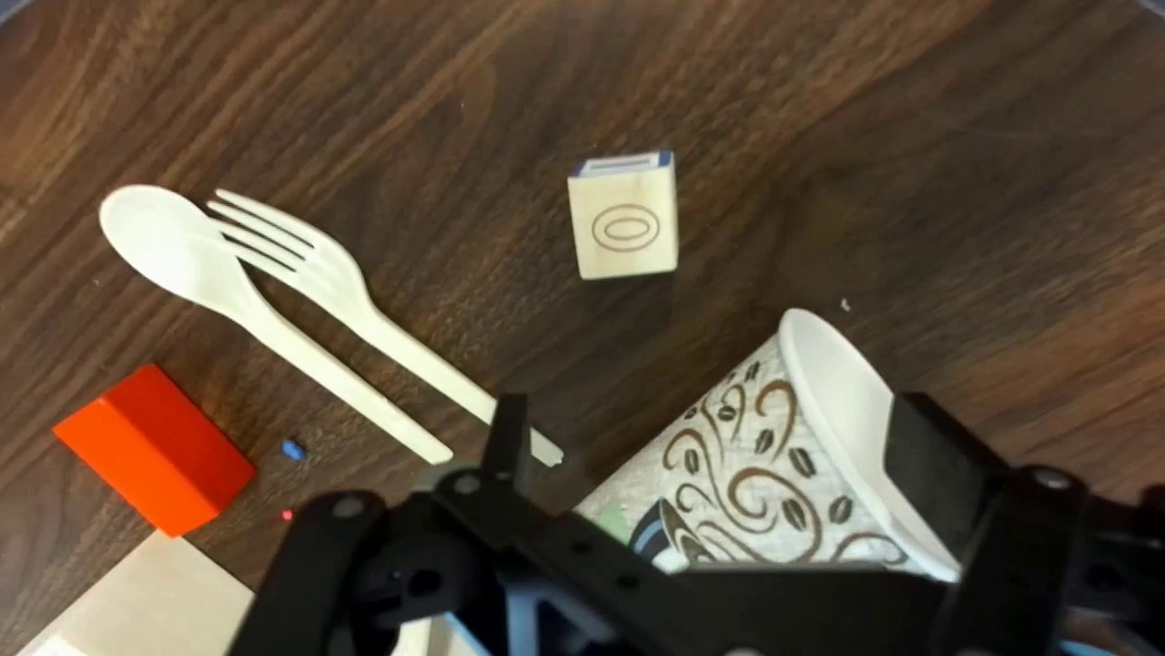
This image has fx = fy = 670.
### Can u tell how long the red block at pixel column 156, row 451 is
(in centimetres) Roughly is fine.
6

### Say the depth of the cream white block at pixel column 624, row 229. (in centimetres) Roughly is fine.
20

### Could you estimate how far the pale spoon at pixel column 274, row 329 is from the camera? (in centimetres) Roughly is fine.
24

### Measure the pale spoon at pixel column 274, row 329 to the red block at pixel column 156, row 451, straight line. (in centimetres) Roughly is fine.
7

